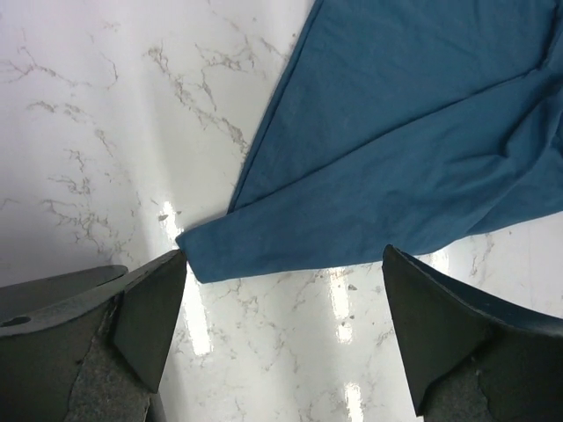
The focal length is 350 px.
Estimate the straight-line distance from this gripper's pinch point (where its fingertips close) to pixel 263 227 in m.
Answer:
0.183

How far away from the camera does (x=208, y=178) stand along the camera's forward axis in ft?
1.058

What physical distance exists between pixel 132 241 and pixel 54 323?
0.260m

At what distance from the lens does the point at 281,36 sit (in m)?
0.322

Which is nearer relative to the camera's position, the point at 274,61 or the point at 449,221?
the point at 274,61

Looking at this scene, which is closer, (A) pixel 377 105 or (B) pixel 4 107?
(B) pixel 4 107

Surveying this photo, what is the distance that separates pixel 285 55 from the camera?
1.067 feet

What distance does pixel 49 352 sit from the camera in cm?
6.3

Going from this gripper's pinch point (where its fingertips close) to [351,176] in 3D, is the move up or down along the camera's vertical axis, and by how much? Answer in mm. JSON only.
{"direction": "up", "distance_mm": 55}

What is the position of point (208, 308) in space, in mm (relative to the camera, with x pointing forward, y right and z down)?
(338, -77, 94)

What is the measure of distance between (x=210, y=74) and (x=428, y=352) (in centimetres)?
29.1

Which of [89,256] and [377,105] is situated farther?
[377,105]

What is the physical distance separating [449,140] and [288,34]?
201 mm

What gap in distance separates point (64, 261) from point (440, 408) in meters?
0.317

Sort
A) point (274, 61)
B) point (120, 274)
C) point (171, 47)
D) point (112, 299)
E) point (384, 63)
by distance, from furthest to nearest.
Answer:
point (384, 63) > point (274, 61) > point (171, 47) > point (120, 274) > point (112, 299)

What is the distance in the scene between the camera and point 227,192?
0.328 m

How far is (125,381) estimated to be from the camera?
9.3cm

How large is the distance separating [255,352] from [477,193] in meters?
0.294

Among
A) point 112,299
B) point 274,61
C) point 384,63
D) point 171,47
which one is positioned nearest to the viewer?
point 112,299

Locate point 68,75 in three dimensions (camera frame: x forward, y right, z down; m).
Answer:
(0.286, -0.183, -0.115)

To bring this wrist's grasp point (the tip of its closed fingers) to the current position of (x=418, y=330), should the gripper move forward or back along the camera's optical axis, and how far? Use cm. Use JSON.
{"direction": "back", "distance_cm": 4.1}

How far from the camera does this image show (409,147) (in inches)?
14.10

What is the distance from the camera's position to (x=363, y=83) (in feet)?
1.131

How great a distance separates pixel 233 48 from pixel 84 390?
30.5cm

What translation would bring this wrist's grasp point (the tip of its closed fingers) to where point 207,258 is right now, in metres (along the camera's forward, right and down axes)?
(0.172, -0.072, 0.024)

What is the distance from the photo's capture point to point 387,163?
355mm

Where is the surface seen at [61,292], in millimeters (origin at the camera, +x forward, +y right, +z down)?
(262, -173, 62)
